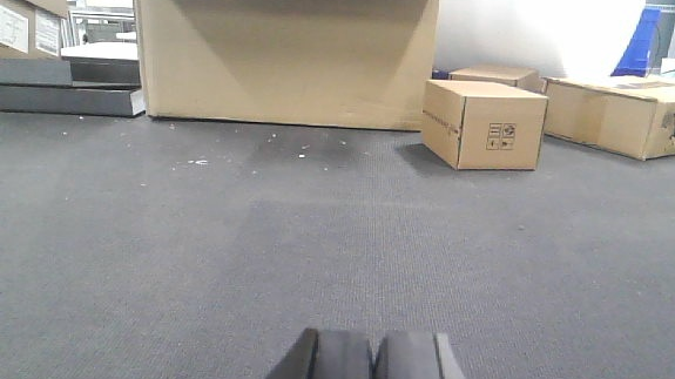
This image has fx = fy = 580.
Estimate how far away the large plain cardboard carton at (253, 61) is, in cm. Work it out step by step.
Actual size ~ 44.0 cm
Edge pixels: (141, 61), (432, 61)
Size in pixels = 432 - 141 = 291 px
Distance from the camera = focal length * actual size / size in pixels = 580 * 44.0 / 291 = 87.7 cm
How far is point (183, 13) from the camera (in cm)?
85.0
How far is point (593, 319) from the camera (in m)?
0.418
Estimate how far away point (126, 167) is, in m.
0.682
